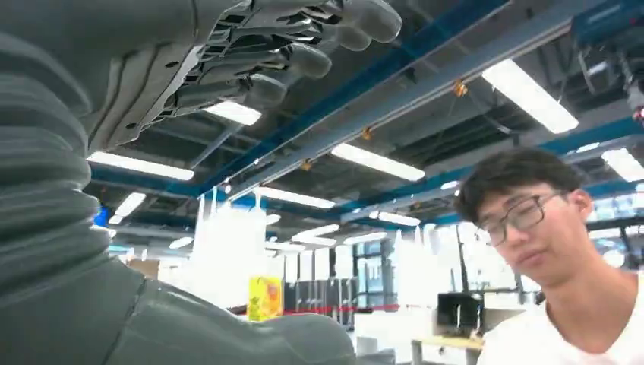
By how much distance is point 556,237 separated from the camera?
449mm

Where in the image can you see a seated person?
(547, 312)
